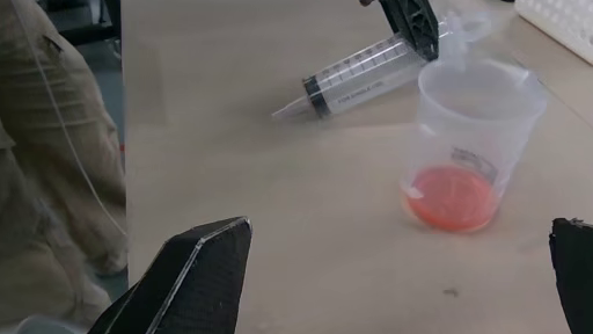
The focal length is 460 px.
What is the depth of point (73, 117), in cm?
80.9
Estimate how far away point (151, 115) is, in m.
0.360
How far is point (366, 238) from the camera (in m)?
0.285
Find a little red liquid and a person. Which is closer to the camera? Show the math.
Little red liquid: at (453, 195), depth ~ 28.9 cm
Person: at (37, 146), depth ~ 80.3 cm
Comparison: 28.9 < 80.3
Closer to the camera: little red liquid
